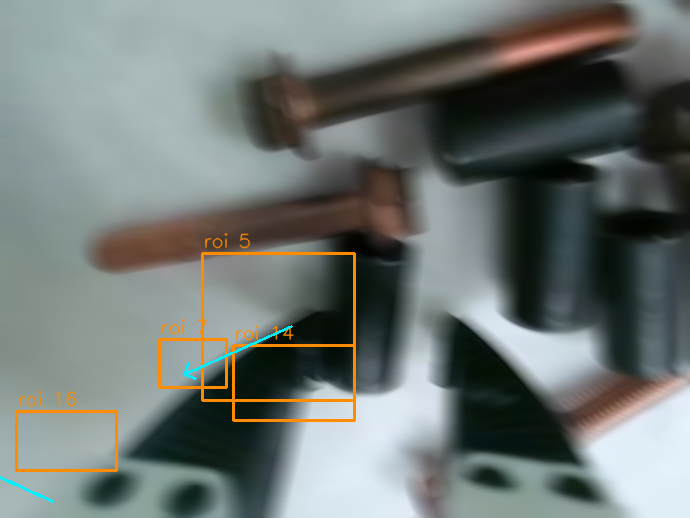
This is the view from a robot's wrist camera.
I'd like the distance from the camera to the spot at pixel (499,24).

12.7cm

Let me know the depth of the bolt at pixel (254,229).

13.6cm

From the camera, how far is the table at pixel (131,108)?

13.8cm

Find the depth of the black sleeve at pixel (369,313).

13.2cm

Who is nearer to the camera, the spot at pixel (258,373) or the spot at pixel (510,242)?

the spot at pixel (258,373)

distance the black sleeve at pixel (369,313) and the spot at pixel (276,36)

7.8cm

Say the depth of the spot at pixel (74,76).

13.6cm

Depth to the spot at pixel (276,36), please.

13.1cm

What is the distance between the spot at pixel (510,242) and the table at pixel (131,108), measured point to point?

11.4cm

